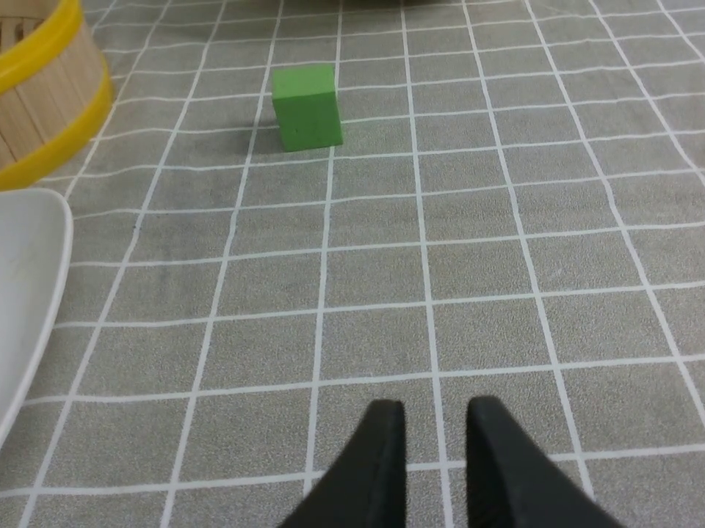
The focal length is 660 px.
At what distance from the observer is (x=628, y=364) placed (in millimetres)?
262

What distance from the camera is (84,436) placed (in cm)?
27.0

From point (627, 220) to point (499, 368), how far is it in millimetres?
116

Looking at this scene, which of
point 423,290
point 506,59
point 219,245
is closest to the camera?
point 423,290

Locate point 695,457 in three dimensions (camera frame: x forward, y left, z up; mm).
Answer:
(230, -122, -69)

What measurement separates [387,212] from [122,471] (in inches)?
6.96

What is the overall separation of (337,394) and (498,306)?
0.083m

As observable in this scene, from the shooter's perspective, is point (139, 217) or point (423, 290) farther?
point (139, 217)

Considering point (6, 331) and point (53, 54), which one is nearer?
point (6, 331)

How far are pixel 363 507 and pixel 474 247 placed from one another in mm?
254

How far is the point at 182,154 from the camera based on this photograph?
41.4cm

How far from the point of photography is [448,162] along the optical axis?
1.247ft

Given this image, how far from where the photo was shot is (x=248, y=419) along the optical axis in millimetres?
266

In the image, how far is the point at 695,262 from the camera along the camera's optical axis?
299 millimetres

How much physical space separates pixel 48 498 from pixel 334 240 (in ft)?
0.546

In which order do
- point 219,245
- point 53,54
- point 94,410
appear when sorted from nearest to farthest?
point 94,410
point 219,245
point 53,54

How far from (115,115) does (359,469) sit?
1.380ft

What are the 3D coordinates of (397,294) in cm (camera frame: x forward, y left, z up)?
(30.7, -2.1, -1.4)

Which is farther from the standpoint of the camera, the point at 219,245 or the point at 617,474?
the point at 219,245

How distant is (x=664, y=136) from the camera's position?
0.374m

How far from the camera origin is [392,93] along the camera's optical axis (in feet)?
1.459

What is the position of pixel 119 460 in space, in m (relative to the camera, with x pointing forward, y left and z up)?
(0.259, 0.088, -0.075)

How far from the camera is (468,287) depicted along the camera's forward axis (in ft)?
1.000
